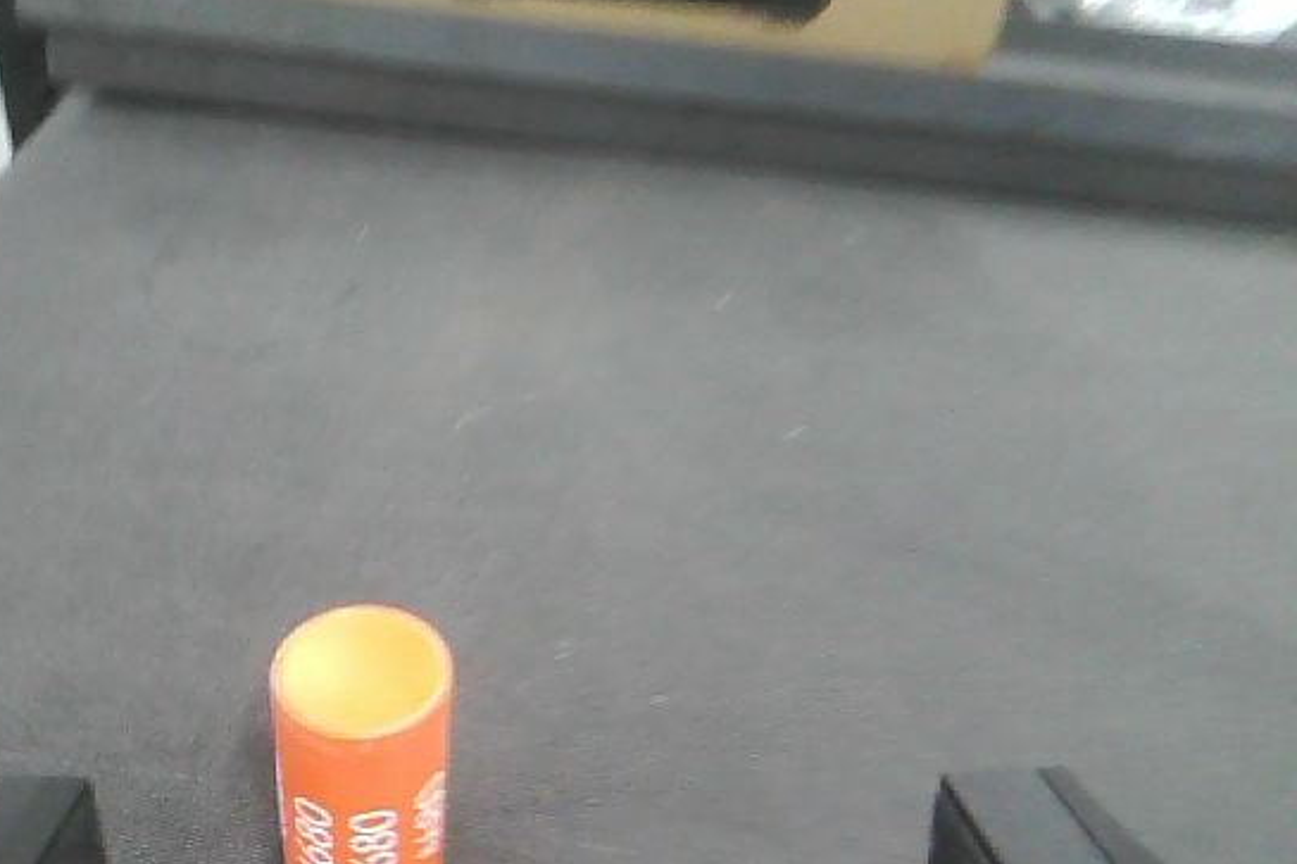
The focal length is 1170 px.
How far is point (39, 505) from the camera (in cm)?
44.5
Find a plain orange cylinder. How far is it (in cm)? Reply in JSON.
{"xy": [362, 674], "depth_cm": 29.0}
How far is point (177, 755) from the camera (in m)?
0.36
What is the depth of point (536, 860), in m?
0.35
